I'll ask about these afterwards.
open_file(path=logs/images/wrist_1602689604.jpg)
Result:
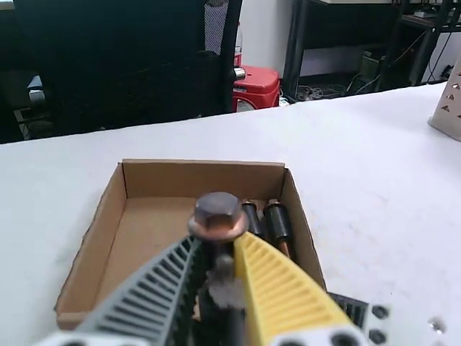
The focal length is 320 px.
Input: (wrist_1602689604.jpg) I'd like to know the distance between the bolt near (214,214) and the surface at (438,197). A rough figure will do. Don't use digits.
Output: Thirty centimetres.
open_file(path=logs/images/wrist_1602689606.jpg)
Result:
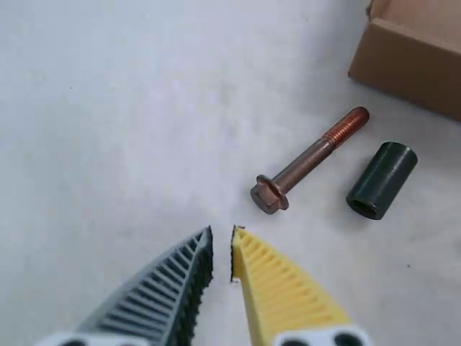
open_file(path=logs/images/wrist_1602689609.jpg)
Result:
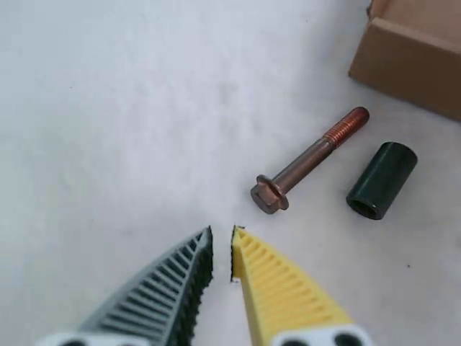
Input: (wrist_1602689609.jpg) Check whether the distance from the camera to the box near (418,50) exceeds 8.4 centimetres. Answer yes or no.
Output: Yes.
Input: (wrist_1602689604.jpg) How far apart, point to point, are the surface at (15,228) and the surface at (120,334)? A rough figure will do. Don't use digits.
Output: Twenty-six centimetres.
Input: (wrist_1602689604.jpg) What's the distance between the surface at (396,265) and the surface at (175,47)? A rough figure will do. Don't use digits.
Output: Fifty-nine centimetres.
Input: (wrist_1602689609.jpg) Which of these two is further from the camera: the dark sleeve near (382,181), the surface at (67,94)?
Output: The surface at (67,94).
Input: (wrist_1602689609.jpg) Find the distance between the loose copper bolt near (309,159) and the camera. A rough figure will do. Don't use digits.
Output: Sixteen centimetres.
